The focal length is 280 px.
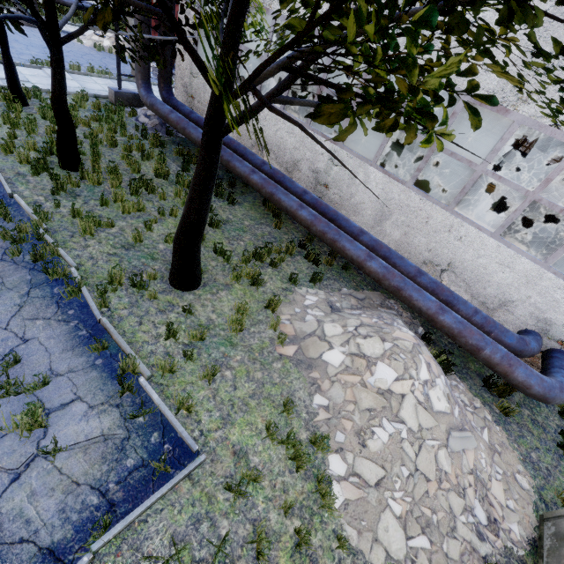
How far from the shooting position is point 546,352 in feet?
24.3

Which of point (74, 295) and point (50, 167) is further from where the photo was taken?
point (50, 167)

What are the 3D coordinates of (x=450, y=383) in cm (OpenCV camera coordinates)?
(416, 251, 695)

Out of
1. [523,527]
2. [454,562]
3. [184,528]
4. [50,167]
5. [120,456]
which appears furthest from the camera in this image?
[50,167]

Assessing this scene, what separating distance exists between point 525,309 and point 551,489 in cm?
404

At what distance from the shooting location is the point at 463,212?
860 centimetres

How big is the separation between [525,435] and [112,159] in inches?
555

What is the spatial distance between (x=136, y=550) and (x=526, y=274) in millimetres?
9541

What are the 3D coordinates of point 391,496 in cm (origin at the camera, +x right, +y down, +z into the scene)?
(176, 345, 454)

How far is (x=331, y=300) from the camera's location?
7824mm

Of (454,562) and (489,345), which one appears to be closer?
(454,562)

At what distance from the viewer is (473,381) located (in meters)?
7.30

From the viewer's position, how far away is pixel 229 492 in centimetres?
407

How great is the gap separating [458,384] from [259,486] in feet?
18.1

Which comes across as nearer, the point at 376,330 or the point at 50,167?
the point at 376,330

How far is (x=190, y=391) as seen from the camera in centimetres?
458

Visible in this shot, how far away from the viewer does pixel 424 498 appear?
15.5 ft

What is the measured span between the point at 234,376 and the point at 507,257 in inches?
295

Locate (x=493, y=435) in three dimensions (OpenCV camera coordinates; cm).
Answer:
(466, 340, 623)

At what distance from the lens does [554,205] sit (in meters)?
6.50

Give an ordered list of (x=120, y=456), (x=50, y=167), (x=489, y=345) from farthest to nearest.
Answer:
(x=50, y=167) → (x=489, y=345) → (x=120, y=456)

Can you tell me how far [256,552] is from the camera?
369 cm

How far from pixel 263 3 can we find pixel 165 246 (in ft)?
28.6
